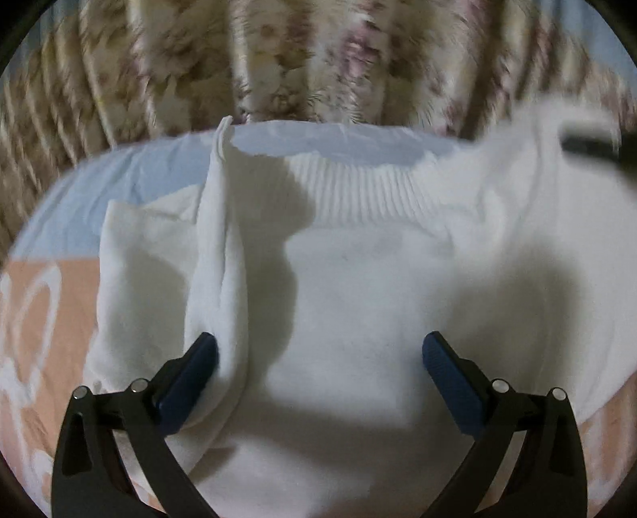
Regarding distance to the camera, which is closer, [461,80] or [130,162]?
[130,162]

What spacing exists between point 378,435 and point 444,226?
0.483 ft

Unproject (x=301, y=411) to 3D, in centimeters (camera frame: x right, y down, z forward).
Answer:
(-0.8, 6.7, 9.4)

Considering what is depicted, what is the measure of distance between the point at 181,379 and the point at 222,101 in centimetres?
62.8

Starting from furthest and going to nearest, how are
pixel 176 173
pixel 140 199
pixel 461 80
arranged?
pixel 461 80, pixel 176 173, pixel 140 199

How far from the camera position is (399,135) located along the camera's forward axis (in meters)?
0.31

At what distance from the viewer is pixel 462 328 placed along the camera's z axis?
117 mm

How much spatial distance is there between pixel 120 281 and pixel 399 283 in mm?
163

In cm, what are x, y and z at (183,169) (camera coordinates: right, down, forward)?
(-15.7, -10.4, 24.4)

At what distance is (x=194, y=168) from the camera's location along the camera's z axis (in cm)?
24.4

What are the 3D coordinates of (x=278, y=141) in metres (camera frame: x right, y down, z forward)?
(-0.049, -0.144, 0.278)

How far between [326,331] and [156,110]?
54.8 cm

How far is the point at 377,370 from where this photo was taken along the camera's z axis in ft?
0.35

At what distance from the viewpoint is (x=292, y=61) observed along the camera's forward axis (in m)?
0.41

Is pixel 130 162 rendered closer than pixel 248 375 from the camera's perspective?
No

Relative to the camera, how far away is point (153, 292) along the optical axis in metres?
0.12

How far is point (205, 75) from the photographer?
41.5 centimetres

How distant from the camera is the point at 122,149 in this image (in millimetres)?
280

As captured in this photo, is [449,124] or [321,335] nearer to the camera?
[321,335]

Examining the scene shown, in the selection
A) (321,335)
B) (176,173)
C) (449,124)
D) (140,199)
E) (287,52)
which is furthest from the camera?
(449,124)

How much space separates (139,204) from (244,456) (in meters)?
0.25

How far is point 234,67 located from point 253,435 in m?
0.59

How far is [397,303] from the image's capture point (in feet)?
0.43
